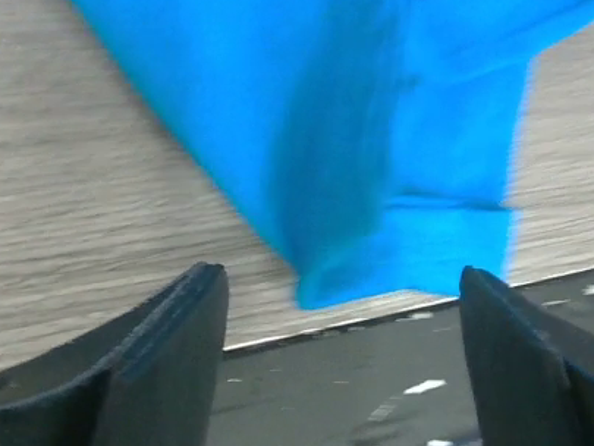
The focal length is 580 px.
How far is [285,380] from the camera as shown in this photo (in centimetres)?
20.4

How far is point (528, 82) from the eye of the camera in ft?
0.702

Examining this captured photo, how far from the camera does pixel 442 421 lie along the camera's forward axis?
226mm

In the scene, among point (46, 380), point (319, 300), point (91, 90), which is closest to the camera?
point (46, 380)

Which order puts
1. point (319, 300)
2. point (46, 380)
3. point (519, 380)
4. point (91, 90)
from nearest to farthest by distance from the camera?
point (46, 380) < point (519, 380) < point (91, 90) < point (319, 300)

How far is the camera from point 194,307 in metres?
0.130

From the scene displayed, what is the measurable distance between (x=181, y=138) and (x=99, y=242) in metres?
0.040

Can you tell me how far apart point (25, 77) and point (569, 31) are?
0.181 meters

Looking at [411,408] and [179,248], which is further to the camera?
[411,408]

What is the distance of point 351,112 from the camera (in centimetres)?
18.4

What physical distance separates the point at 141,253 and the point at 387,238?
0.268 ft

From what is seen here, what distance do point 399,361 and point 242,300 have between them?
66 mm

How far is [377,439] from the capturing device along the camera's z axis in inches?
8.59

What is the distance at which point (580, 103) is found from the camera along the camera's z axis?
0.737ft

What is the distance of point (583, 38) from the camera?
0.723 feet

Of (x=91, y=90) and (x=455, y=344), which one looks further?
(x=455, y=344)

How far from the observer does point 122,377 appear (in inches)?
3.57

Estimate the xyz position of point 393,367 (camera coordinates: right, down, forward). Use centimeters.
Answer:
(3.7, 5.5, 21.6)

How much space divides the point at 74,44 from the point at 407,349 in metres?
0.152

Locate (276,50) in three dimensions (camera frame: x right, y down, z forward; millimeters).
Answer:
(-6, -53, 179)

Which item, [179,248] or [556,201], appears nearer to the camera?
[179,248]

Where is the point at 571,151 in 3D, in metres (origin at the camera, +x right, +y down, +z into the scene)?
(0.113, -0.029, 0.227)

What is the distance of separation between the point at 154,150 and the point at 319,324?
0.081 metres
